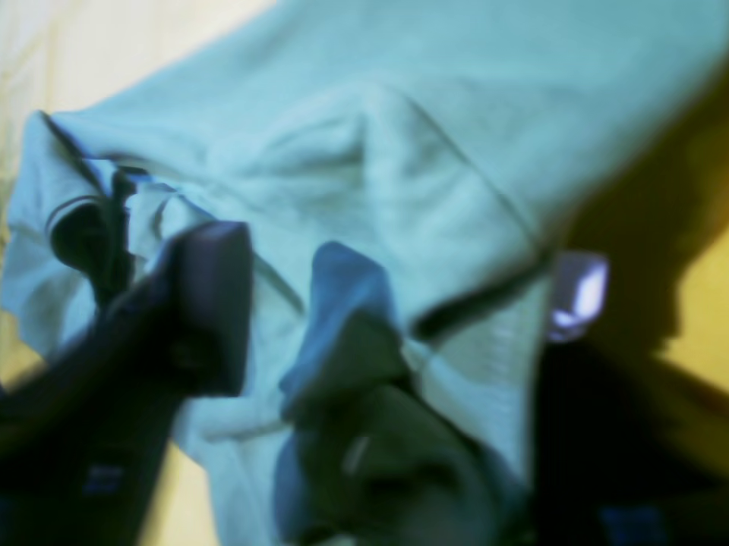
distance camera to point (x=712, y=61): 3.0 inches
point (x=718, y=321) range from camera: 3.0 inches
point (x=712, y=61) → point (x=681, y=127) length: 0.5 inches
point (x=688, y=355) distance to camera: 3.0 inches
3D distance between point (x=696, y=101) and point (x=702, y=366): 1.8 inches
